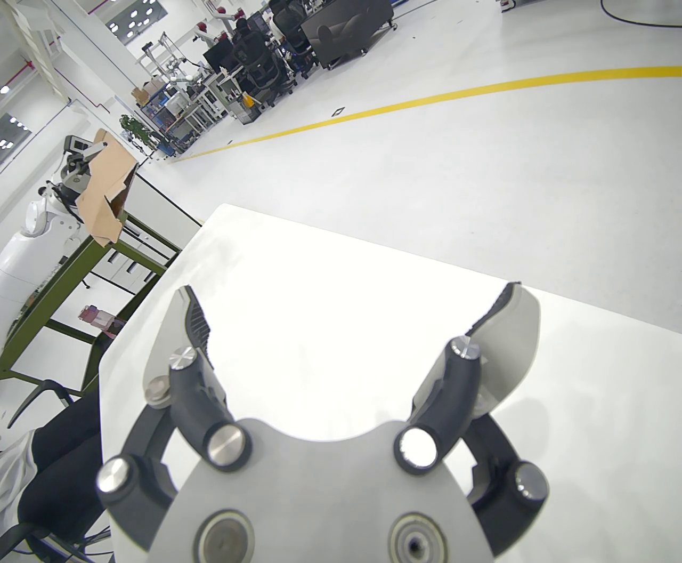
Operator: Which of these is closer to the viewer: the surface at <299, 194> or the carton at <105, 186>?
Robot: carton at <105, 186>
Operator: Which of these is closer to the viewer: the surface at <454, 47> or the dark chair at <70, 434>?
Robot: dark chair at <70, 434>
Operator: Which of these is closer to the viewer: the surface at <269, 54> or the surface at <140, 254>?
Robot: surface at <140, 254>
